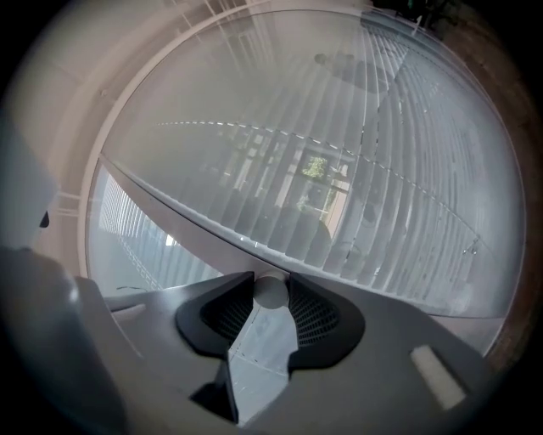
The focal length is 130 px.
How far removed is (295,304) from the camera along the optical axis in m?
0.086

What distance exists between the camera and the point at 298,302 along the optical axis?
0.273ft

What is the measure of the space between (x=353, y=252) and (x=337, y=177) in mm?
73

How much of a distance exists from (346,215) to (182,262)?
0.201 metres

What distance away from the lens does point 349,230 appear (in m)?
0.103

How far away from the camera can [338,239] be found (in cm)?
10.9

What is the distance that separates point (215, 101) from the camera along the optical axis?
0.509 ft

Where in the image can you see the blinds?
[381,171]

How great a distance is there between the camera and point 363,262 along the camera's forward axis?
96 millimetres

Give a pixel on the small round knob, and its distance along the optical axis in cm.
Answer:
(272,294), 9.3 cm

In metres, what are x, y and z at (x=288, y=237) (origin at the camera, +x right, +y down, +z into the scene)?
(0.016, 0.022, 0.124)

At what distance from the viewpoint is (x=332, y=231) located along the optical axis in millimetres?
107

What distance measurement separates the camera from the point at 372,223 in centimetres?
9.8

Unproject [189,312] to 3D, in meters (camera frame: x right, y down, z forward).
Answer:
(-0.040, 0.048, 0.048)
